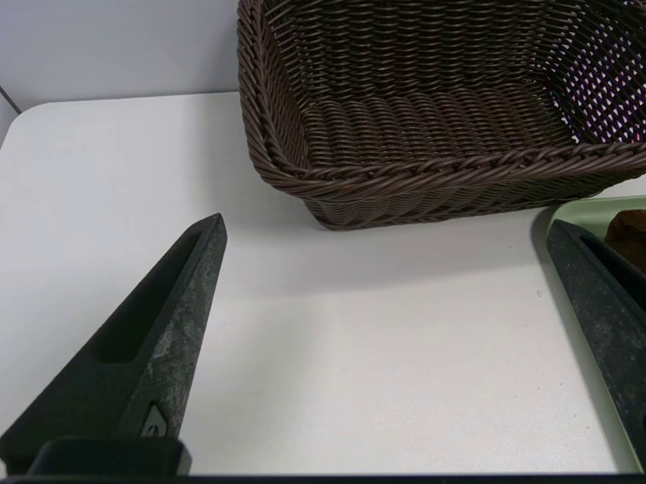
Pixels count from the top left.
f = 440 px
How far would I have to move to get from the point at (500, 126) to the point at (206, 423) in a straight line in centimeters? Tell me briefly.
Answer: Roughly 32.0 centimeters in a straight line.
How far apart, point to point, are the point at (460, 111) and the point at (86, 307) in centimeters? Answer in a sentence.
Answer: It's about 32.9 centimeters.
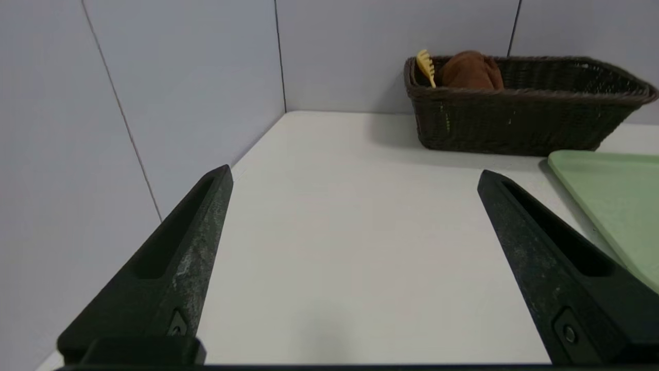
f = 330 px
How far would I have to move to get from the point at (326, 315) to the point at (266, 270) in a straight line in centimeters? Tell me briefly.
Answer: Roughly 7.3 centimeters in a straight line.
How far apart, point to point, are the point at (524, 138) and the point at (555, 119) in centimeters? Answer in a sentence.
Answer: It's about 4.1 centimeters.
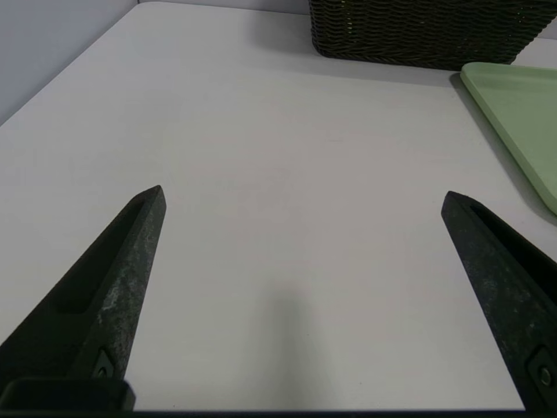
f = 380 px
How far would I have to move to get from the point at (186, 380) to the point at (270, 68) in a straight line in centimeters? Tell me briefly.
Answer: Roughly 34.1 centimeters in a straight line.
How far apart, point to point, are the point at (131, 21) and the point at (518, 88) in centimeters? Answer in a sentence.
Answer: It's about 48.1 centimeters.
